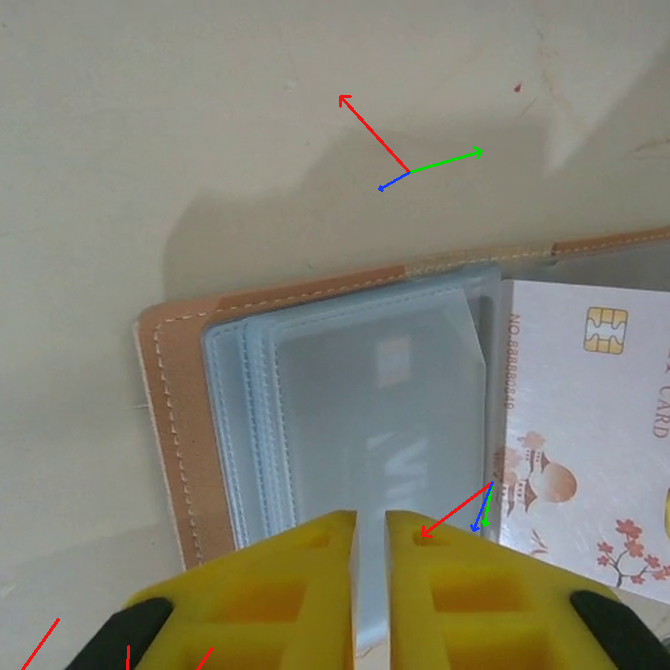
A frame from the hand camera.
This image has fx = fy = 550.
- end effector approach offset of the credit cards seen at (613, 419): 4 cm
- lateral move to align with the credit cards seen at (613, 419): 6 cm to the right
